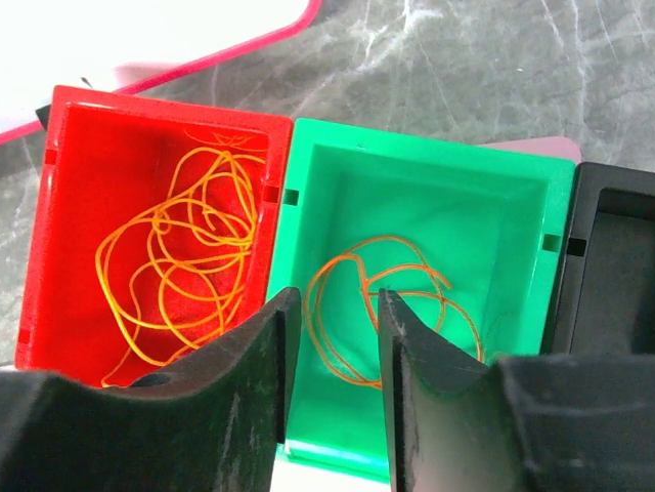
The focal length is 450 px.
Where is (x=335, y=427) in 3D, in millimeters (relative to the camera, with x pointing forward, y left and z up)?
(249, -5, -102)

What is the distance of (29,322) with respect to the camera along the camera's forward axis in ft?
0.741

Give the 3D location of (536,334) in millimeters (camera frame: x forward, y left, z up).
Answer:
(179, -87, -37)

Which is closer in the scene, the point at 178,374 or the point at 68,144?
the point at 178,374

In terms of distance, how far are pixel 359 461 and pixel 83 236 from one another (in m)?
0.187

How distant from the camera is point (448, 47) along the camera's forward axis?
0.853ft

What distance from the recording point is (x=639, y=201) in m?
0.187

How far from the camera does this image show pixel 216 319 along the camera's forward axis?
28.4 centimetres

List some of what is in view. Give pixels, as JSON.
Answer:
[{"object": "orange cable", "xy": [363, 282]}]

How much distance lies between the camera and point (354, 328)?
10.66 inches

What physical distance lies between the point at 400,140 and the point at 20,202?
276mm

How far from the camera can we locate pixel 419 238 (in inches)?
10.36

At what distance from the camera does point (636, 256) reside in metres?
0.238

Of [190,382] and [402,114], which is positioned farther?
[402,114]

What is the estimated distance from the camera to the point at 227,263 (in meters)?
0.283

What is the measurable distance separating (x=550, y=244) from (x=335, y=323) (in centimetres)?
13.8

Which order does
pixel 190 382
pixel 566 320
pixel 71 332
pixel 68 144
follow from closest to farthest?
pixel 190 382
pixel 566 320
pixel 68 144
pixel 71 332

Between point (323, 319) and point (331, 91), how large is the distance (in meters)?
0.140
